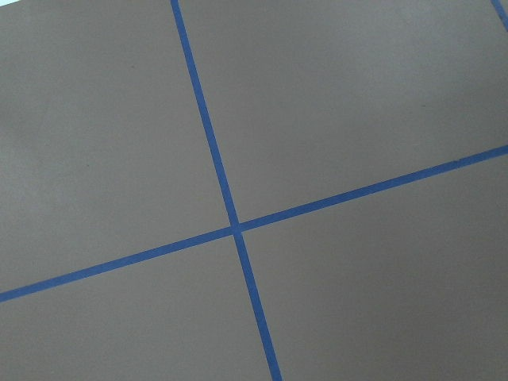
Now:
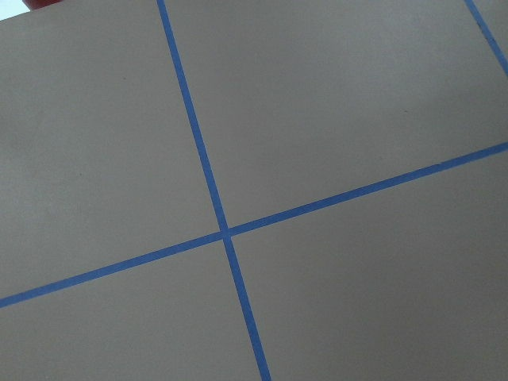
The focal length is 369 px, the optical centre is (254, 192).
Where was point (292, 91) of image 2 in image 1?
[306, 83]
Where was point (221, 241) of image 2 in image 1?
[231, 236]
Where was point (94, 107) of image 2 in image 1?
[101, 96]
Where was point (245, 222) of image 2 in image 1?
[256, 217]
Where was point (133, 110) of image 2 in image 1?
[142, 100]
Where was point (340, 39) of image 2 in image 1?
[356, 29]
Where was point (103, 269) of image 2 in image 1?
[111, 263]
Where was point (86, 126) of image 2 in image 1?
[94, 116]
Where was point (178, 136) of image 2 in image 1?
[189, 128]
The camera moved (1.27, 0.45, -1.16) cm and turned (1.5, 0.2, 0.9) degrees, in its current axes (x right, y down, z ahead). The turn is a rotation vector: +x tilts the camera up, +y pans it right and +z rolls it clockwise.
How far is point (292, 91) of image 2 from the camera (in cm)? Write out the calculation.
Match in image 1: (306, 83)
Lens distortion: small
With the camera's turn undone = (306, 83) rotated by (-1.5, -0.2, -0.9) degrees = (303, 93)
Parallax in x = 303 − 292 = 11 px
Pixels from centre = 303 − 254 = 49 px
Depth = (focal length × move right − pixels from centre × move ahead) / parallax = (369 × 1.27 − 49 × (-1.16)) / 11 = (468.63 − (-56.84)) / 11 = 525.47 / 11 = 47.8 cm
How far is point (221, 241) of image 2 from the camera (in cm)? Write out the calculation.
Match in image 1: (231, 236)
Lens distortion: small
With the camera's turn undone = (231, 236) rotated by (-1.5, -0.2, -0.9) degrees = (230, 246)
Parallax in x = 230 − 221 = 9 px, too small to triangulate
Depth by eye ≈ 43.5 cm
